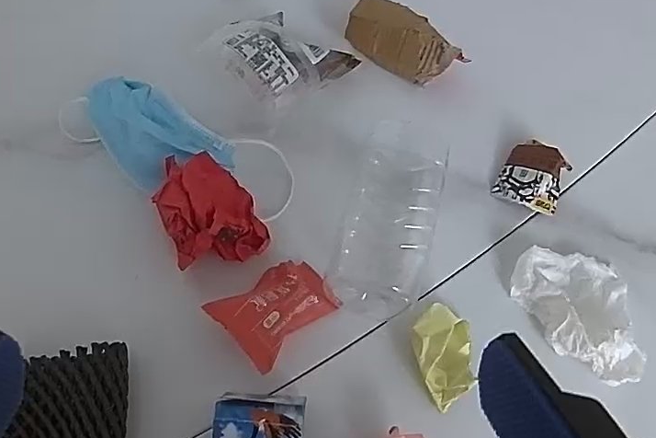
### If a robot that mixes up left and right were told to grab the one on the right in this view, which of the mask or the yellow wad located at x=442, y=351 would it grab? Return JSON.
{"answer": "the mask"}

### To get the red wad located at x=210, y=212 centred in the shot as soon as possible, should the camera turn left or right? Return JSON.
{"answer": "left"}

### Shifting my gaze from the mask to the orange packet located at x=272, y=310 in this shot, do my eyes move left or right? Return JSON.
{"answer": "right"}

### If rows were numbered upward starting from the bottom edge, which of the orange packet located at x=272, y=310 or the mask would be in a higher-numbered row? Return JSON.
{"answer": "the mask"}

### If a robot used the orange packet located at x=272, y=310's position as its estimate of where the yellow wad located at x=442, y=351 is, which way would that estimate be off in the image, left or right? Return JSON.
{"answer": "left"}

